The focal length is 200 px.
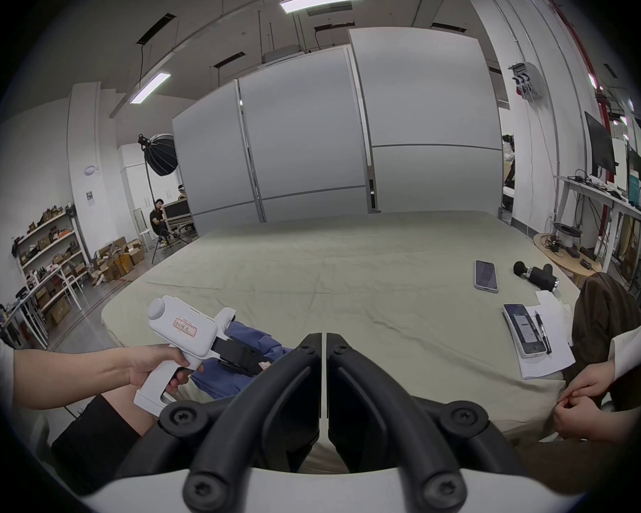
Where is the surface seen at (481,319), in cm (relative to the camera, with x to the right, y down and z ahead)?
(37.2, 14.8, 34.8)

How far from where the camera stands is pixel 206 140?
5.136ft

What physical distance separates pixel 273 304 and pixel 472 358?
50.5cm

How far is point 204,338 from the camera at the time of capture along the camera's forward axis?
25.2 centimetres

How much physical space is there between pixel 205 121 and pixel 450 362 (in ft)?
7.858

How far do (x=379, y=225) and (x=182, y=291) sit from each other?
0.944 metres

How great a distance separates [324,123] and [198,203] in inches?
61.77

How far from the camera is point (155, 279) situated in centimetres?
80.1

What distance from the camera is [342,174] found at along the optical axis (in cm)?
150.3

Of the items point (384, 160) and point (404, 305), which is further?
point (384, 160)

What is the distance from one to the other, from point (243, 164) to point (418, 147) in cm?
149.5

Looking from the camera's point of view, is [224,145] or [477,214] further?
[224,145]

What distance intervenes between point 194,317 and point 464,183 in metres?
1.841

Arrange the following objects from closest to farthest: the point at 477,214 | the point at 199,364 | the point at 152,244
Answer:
the point at 199,364, the point at 477,214, the point at 152,244

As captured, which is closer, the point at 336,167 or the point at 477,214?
the point at 477,214

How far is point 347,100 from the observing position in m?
1.219

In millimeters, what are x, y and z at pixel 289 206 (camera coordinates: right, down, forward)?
(-273, -447, 1720)

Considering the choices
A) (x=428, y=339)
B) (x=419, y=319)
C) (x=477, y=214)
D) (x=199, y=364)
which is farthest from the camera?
(x=477, y=214)

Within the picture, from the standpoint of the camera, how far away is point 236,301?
577 millimetres

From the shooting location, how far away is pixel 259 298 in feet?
1.897

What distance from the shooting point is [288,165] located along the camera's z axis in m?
1.560

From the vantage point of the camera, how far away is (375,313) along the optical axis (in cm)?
45.2

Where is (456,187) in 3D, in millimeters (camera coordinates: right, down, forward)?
(1101, -557, 1318)
